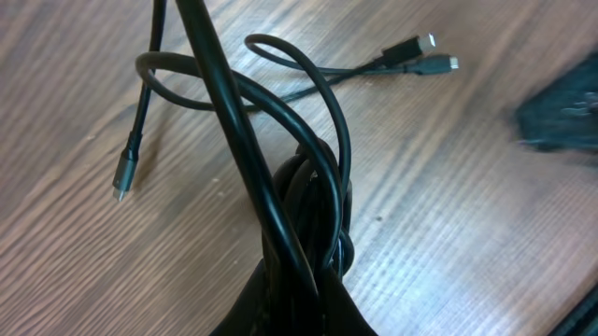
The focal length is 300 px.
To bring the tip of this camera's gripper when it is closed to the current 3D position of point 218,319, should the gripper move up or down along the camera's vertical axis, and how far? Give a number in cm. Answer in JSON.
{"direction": "down", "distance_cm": 7.8}

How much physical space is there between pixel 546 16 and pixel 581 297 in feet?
0.75

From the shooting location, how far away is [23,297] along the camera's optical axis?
210mm

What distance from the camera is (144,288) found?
8.53 inches

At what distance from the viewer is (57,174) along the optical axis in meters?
0.20

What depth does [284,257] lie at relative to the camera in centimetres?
7.1

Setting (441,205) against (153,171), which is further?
(441,205)

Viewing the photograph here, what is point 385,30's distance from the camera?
0.22 metres

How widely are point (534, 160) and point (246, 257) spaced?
9.23 inches

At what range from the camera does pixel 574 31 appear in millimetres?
229

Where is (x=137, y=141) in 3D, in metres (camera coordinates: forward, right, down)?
(0.204, -0.110, -0.018)

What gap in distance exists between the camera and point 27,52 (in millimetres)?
196

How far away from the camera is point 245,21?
0.677ft

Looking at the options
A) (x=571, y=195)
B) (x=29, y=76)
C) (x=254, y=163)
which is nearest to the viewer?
(x=254, y=163)

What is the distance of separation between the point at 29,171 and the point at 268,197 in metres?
0.22

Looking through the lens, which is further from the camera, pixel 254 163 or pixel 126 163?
pixel 126 163

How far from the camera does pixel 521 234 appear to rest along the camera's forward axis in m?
0.24

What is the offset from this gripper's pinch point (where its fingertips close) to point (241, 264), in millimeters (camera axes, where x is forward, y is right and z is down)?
(126, -42, 37)

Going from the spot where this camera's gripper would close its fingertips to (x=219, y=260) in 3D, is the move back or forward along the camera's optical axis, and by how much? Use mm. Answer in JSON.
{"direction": "forward", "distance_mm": 125}

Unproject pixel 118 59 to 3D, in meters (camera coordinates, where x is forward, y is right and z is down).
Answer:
(0.201, -0.122, -0.073)

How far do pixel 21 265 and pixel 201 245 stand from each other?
123 mm

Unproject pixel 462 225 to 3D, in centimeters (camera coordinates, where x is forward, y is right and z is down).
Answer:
(23.5, 12.7, 4.4)

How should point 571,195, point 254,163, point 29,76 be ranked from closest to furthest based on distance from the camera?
point 254,163
point 29,76
point 571,195

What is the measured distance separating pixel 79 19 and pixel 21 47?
0.04 metres

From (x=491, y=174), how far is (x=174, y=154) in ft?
0.78

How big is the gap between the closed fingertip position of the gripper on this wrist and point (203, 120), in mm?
148

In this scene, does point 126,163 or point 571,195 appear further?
point 571,195
